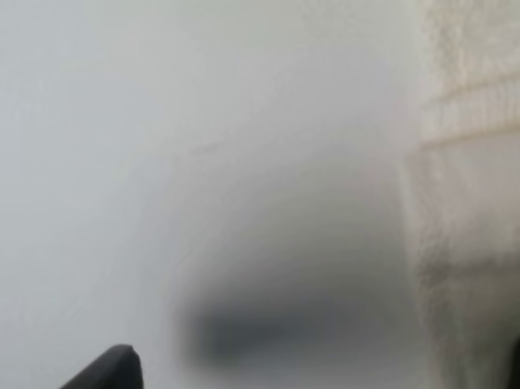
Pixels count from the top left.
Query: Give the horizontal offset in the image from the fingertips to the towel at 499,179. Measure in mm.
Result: right by 34 mm
